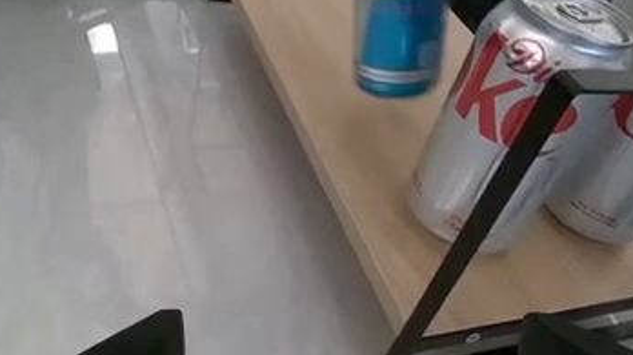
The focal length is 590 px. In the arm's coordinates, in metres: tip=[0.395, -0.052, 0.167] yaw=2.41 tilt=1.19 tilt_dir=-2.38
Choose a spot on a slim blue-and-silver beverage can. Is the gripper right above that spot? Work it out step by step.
Slim blue-and-silver beverage can: pixel (401, 0)
Where the gripper would land: below the image
Offset right in the image ≈ 0.052 m
Offset up in the image ≈ 0.255 m
Image right, in the arm's axes = (cos(yaw), sin(yaw)) = (cos(2.41), sin(2.41)) = (-0.744, 0.668)
Image up, in the arm's axes = (-sin(yaw), cos(yaw)) = (-0.668, -0.744)
Move = offset right × image right + offset up × image up = 0.052 × (-0.744, 0.668) + 0.255 × (-0.668, -0.744) = (-0.209, -0.155) m
New position = tip + move = (0.395, -0.052) + (-0.209, -0.155) = (0.186, -0.207) m
Distance to move = √((-0.209)² + (-0.155)²) = 0.260 m
Lined up (within 0.02 m)? 0.260 ≥ 0.02, so no
